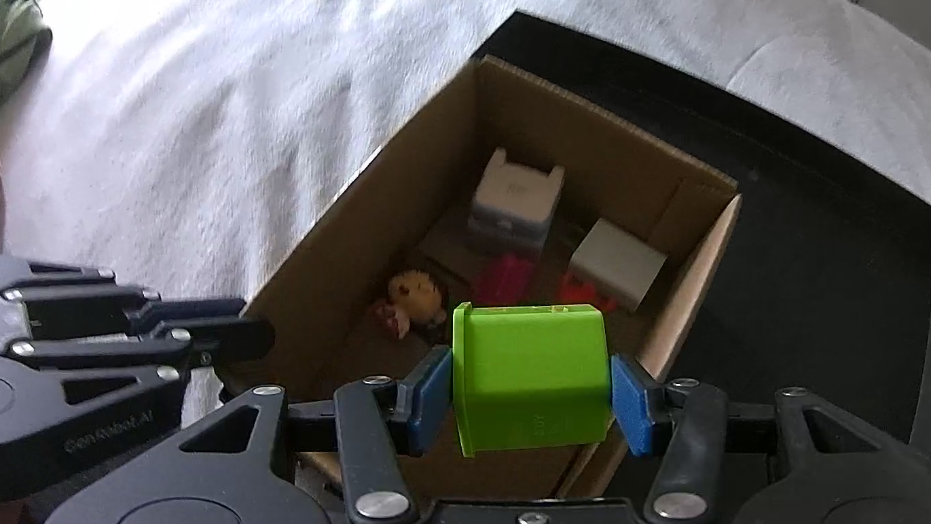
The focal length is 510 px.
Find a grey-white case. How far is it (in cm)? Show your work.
Location: (515, 198)
Opposite edges: (499, 248), (526, 165)
Apparent span = √((526 − 499)² + (248 − 165)²) = 87 px
Actual span ≈ 4.9 cm
Distance from the camera = focal length × actual span / apparent span = 510 × 4.9 / 87 = 28.7 cm
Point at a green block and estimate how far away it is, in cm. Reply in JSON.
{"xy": [532, 380], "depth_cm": 13.4}
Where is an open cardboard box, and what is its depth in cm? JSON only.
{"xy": [328, 251], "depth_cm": 22.0}
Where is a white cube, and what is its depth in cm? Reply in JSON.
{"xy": [621, 266], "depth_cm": 28.3}
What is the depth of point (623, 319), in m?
0.286
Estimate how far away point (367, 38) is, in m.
0.412
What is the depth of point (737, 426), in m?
0.087
